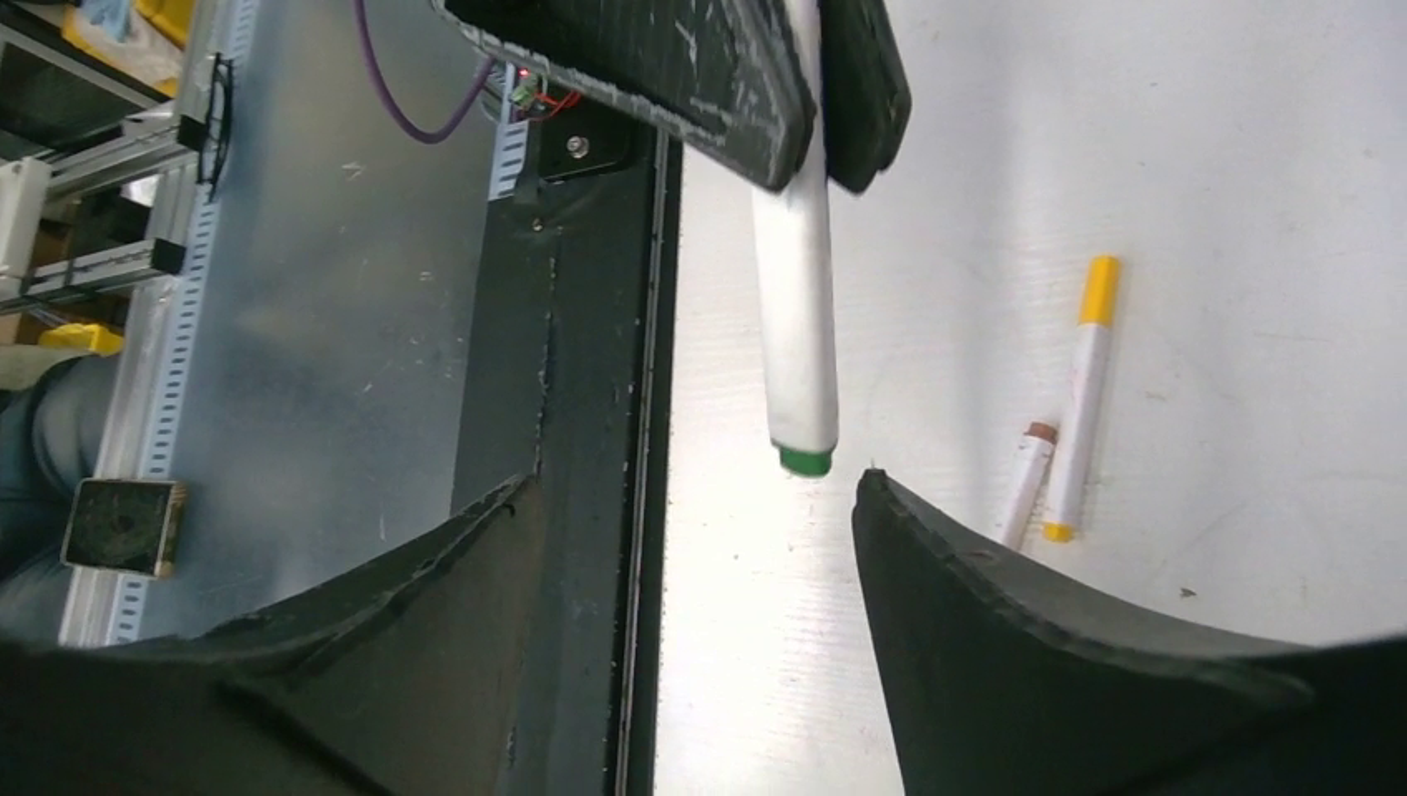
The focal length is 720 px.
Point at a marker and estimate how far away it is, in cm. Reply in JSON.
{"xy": [1100, 286], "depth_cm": 30.1}
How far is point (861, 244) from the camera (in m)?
0.36
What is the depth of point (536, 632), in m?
0.41
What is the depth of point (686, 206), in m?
0.41
